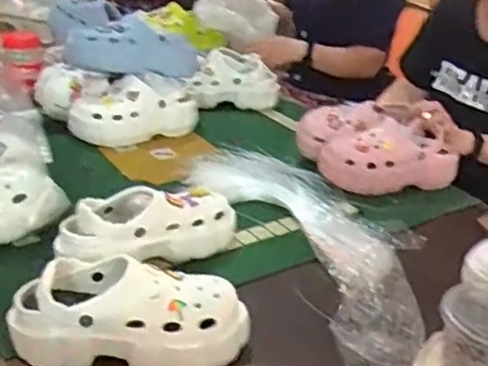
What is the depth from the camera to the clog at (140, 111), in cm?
136.6
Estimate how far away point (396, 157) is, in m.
1.224
